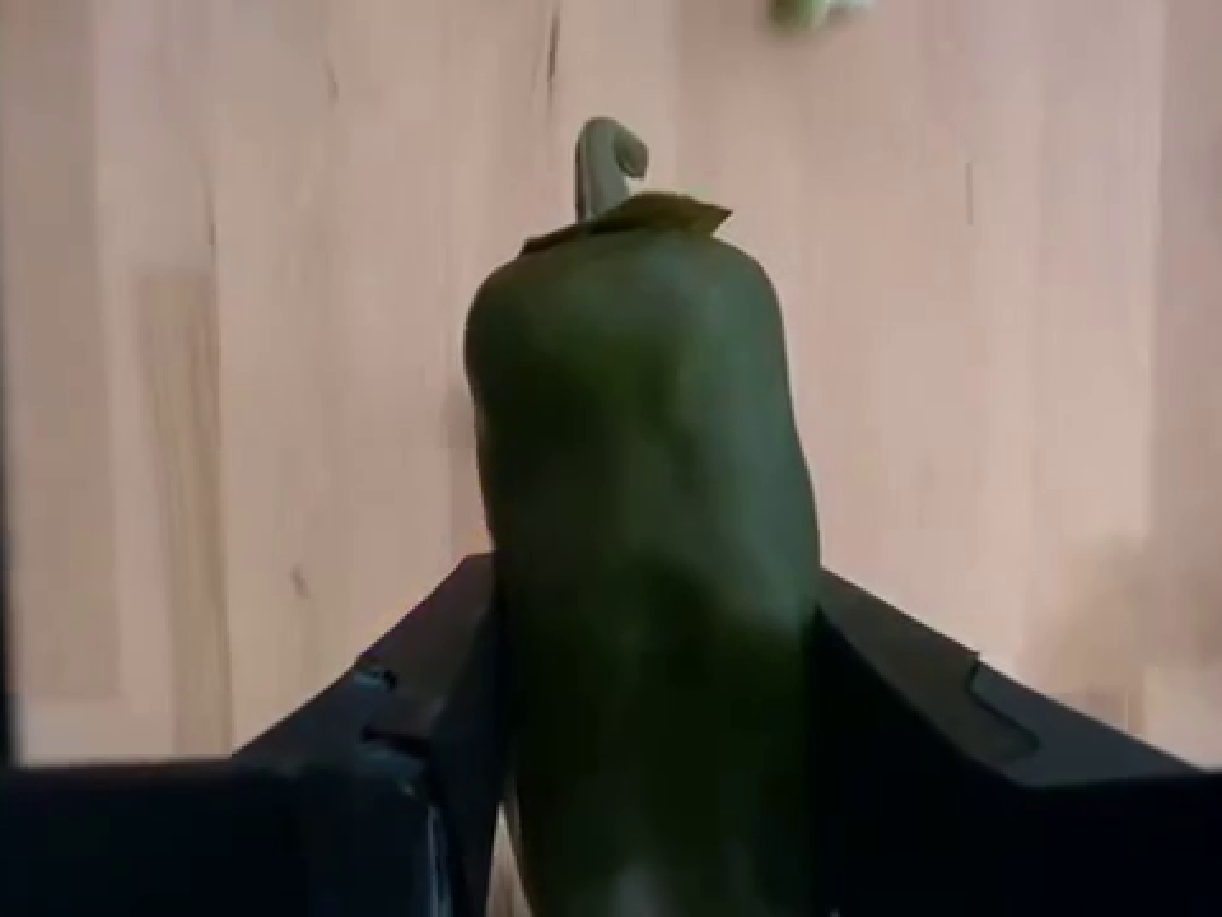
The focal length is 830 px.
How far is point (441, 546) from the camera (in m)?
0.341
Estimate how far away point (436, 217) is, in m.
0.333
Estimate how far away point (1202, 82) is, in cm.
32.2
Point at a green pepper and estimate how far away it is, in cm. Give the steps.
Position in the image: (645, 482)
Opposite edges: (492, 536), (812, 506)
Apparent size = √((812 - 492)² + (536 - 506)²) = 321 px
Physical size ≈ 3.5 cm
Distance from the camera = focal length · physical size / apparent size = 830 · 3.5 / 321 = 9.0 cm
